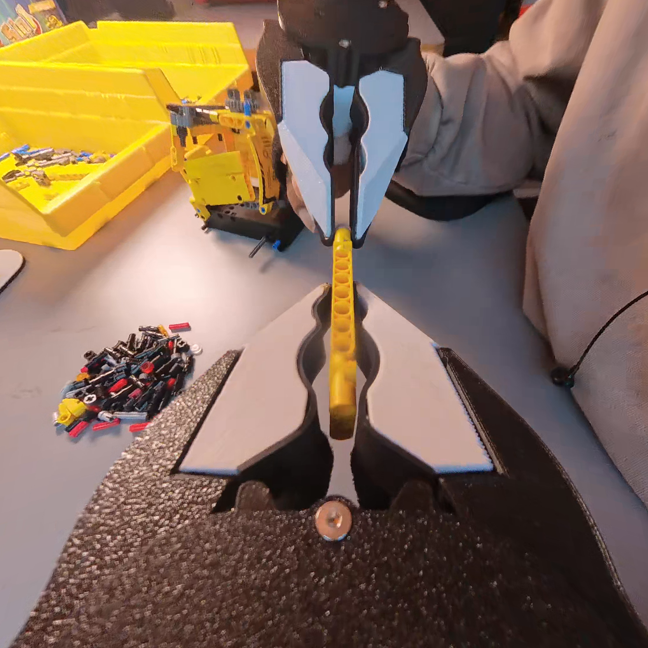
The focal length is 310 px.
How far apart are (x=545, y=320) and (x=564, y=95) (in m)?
0.212

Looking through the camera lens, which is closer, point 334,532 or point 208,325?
point 334,532

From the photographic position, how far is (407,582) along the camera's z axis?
45 mm

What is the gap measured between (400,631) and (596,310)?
21.0cm

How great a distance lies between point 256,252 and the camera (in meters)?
0.306

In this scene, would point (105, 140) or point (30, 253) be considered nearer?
point (30, 253)

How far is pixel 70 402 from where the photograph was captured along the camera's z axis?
0.768ft

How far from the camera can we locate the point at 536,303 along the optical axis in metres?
0.234

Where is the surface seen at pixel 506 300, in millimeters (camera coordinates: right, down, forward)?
(160, -20, 262)

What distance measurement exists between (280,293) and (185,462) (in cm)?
22.9

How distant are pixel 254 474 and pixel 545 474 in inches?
2.31

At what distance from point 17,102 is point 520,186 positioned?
66.0 centimetres

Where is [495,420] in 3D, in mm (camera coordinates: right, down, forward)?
(41, 23, 72)

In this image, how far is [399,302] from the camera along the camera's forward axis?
0.272 meters

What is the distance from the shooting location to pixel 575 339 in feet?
0.624

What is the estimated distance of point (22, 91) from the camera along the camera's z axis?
1.424 ft

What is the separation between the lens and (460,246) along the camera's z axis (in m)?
0.307

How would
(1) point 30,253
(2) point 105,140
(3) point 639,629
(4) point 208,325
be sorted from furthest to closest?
(2) point 105,140
(1) point 30,253
(4) point 208,325
(3) point 639,629

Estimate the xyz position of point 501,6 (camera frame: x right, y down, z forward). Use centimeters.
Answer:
(44.8, -79.3, 75.1)

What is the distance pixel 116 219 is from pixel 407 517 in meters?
0.437

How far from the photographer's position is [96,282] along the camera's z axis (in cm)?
31.5

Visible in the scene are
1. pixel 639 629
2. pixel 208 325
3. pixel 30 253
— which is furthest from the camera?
pixel 30 253
